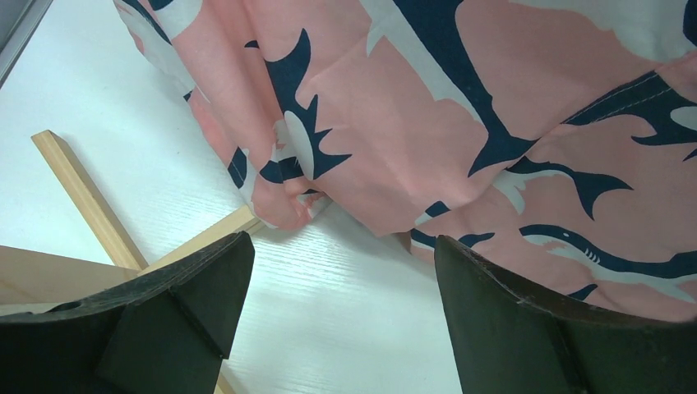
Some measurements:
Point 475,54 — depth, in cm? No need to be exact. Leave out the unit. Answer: 16
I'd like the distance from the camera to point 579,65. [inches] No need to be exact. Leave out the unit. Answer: 5
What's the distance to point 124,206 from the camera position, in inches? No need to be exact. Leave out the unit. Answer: 11
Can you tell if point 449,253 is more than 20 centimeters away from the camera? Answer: no
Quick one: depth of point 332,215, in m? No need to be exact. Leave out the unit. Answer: 0.31
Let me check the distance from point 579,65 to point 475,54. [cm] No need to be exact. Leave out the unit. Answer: 4
